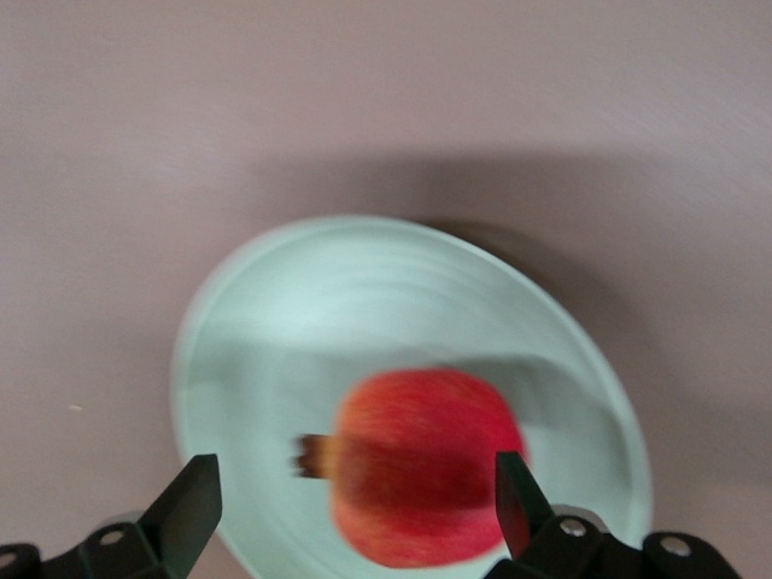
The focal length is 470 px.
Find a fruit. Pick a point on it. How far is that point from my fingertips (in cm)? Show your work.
Where the fingertips would meet: at (358, 461), depth ≈ 16.4 cm
Fruit: at (422, 484), depth ≈ 16.6 cm
Ahead = object depth − fingertip depth = 16.6 − 16.4 = 0.2 cm
Right of the fingertips ≈ 2.3 cm
Down from the fingertips ≈ 0.9 cm
Total distance = √(ahead² + right² + down²) = √(0.2² + 2.3² + 0.9²) = 2.5 cm
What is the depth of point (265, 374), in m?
0.252
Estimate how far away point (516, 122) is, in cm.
18.8
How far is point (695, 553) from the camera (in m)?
0.092
